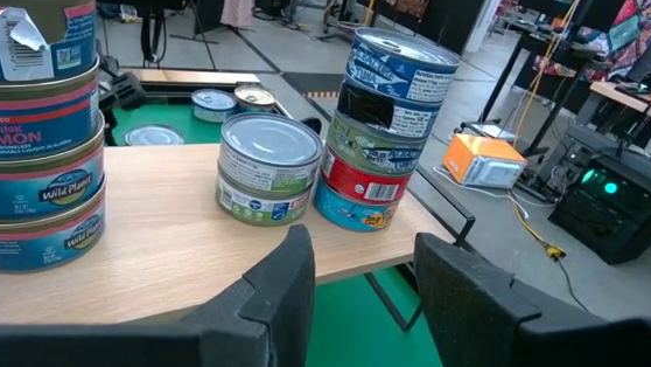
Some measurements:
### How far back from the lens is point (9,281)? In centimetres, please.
Roughly 22.9 centimetres.

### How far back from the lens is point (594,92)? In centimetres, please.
Roughly 254.5 centimetres.

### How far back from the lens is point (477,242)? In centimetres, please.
Roughly 226.5 centimetres.

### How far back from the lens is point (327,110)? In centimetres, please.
Roughly 295.9 centimetres.

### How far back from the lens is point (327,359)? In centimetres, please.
Roughly 40.5 centimetres.

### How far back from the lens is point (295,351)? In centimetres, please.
Roughly 7.9 centimetres.

